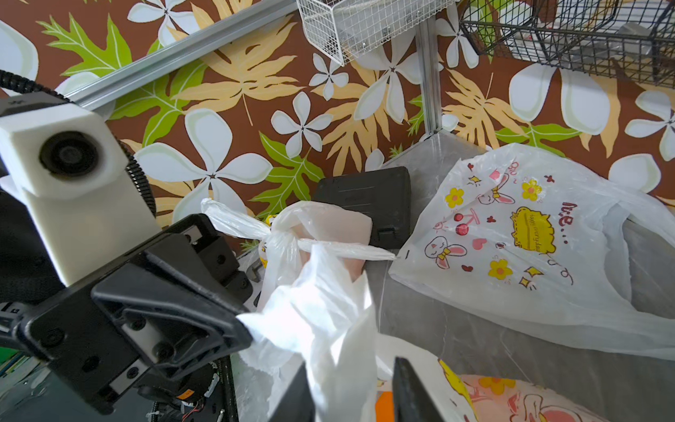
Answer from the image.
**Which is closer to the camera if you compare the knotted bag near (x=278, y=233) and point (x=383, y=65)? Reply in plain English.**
The knotted bag near (x=278, y=233) sits closer.

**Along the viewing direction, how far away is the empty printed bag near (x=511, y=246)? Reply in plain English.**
Around 46.2 cm.

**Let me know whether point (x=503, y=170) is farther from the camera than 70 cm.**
No.

